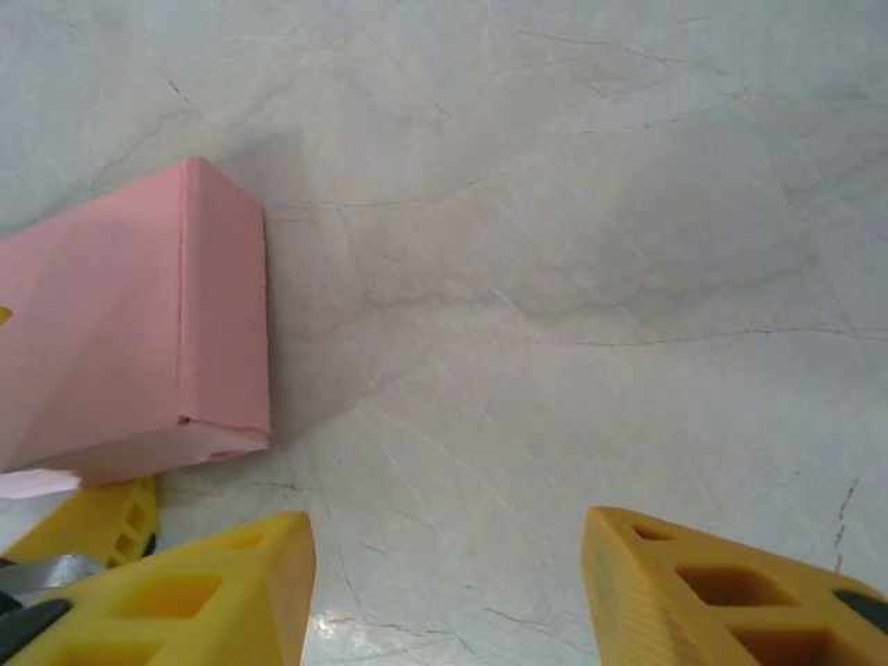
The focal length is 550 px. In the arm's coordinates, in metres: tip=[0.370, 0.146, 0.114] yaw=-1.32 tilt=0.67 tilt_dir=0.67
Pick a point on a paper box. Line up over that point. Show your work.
Paper box: at (126, 333)
Where the gripper would land: (537, 475)
Gap right in the image ~ -0.136 m
Gap up in the image ~ 0.051 m
Image right, in the arm's axes = (cos(yaw), sin(yaw)) = (cos(-1.32), sin(-1.32)) = (0.248, -0.969)
Image up, in the arm's axes = (-sin(yaw), cos(yaw)) = (0.969, 0.248)
Move = gap right * image right + gap up * image up = -0.136 * (0.248, -0.969) + 0.051 * (0.969, 0.248) = (0.016, 0.144) m
Target = tip + move = (0.370, 0.146) + (0.016, 0.144) = (0.386, 0.290) m
Length of the move = sqrt(0.016**2 + 0.144**2) = 0.145 m
Lined up already (within 0.02 m)? 0.145 >= 0.02, so no
